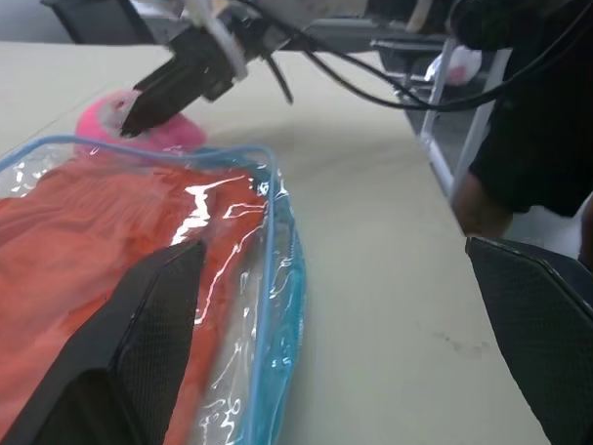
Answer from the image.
Identify the one closer to the camera: point (503, 315) or point (244, 190).
point (503, 315)
Please compute the straight-line distance between point (244, 190) and point (273, 341). Give it in inches. Digits only.
4.0
Could you estimate how far point (273, 341) is from the camera, in inches? Digits only.
7.0
Where along the depth axis is point (109, 309), counting from the camera, in inches? Digits only.
2.5
how far away is point (471, 22) from the camera in this shot
Give it in inches. Digits only.
11.7
How far off is point (211, 231) from whoever took this picture, in inches? Digits only.
8.5
